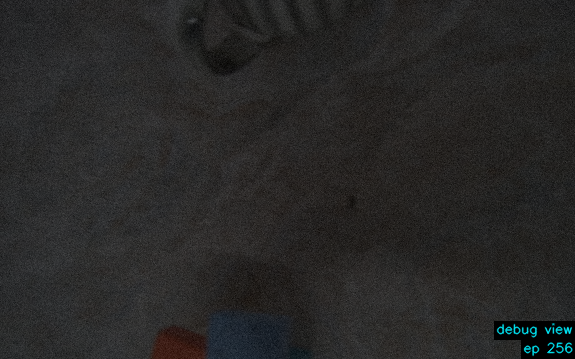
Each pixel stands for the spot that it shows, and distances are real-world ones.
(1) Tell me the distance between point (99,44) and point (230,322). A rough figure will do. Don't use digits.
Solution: nineteen centimetres
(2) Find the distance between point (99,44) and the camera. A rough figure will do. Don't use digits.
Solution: twenty-four centimetres
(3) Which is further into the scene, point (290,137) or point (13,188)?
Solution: point (13,188)
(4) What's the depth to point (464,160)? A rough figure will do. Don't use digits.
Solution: eighteen centimetres
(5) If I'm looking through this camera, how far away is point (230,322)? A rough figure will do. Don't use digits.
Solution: thirteen centimetres
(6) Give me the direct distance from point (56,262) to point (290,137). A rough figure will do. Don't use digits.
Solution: sixteen centimetres
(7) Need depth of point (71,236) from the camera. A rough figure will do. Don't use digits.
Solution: twenty-two centimetres
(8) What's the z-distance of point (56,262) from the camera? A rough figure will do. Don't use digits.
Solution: twenty-two centimetres
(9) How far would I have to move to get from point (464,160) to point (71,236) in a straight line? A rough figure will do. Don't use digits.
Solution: twenty-two centimetres
